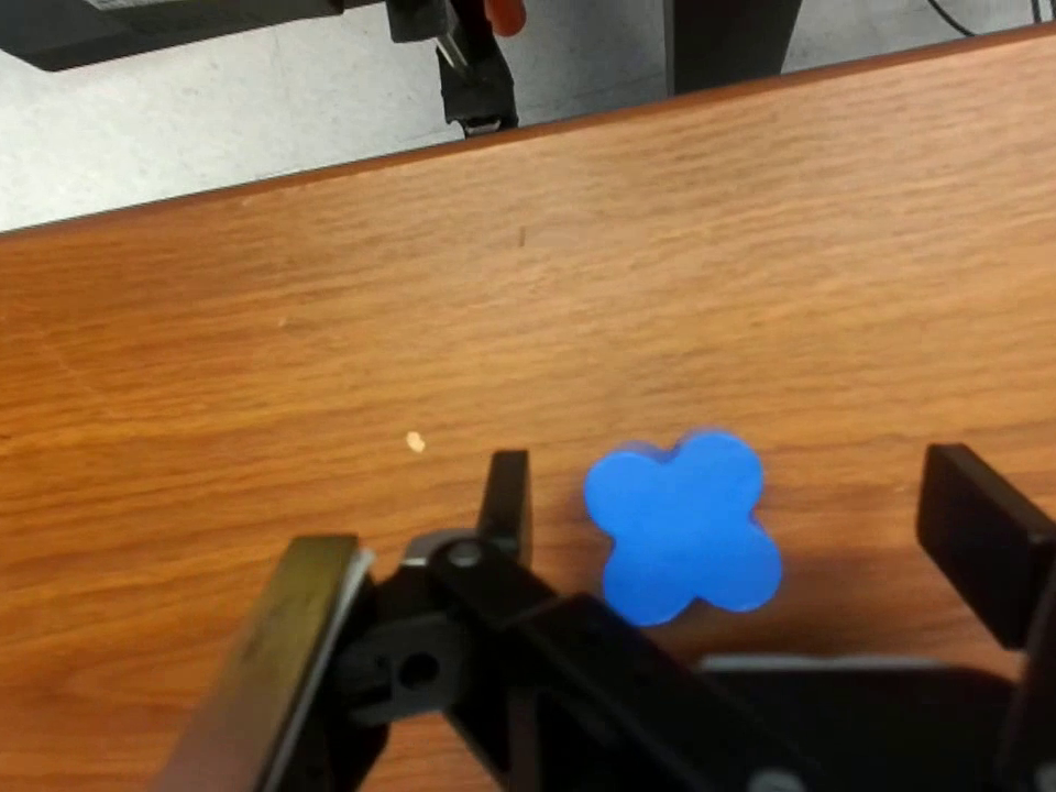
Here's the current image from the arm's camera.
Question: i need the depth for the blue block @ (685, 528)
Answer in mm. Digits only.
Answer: 168

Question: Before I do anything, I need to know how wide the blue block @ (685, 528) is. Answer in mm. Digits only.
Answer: 30

